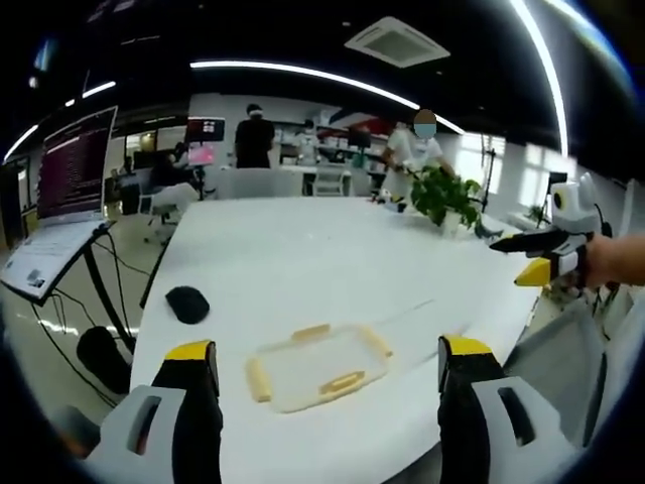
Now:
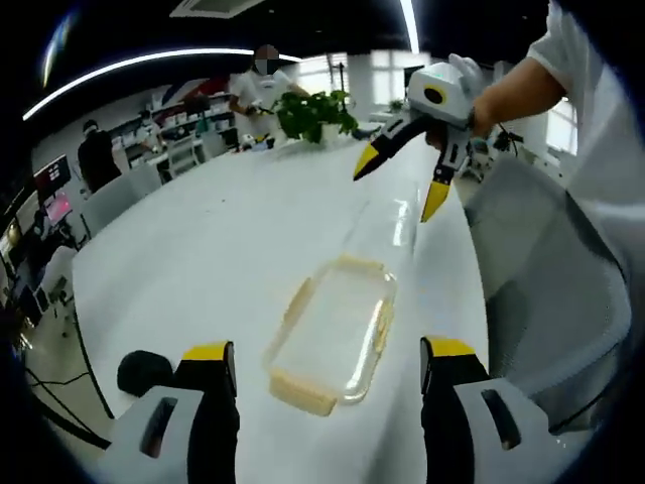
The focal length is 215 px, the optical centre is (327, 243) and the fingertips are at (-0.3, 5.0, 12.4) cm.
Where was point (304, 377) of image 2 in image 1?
[269, 373]
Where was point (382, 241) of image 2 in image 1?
[410, 337]
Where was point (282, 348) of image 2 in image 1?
[275, 351]
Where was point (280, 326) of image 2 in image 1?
[287, 340]
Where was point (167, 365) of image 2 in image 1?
[204, 307]
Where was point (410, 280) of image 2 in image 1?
[401, 377]
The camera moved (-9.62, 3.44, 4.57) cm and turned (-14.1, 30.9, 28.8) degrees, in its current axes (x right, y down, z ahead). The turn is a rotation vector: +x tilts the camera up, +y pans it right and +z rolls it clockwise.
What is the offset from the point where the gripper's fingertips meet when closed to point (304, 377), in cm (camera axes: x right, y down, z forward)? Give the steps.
In image 1: (269, 373)
Lens distortion: too large to triangulate
Estimated depth ≈ 17.9 cm
Right of the camera ≈ -2.2 cm
Down from the camera ≈ 13.1 cm
From the fingertips = (right, down, depth) - fingertips = (-2.2, 13.1, 17.9) - (-0.3, 5.0, 12.4) = (-1.9, 8.1, 5.5) cm
Between the fingers? no
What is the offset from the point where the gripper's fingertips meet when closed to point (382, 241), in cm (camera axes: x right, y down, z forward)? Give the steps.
In image 1: (410, 337)
Lens distortion: too large to triangulate
Estimated depth ≈ 34.3 cm
Right of the camera ≈ 9.0 cm
Down from the camera ≈ -0.3 cm
From the fingertips = (right, down, depth) - fingertips = (9.0, -0.3, 34.3) - (-0.3, 5.0, 12.4) = (9.3, -5.3, 21.9) cm
Between the fingers? no
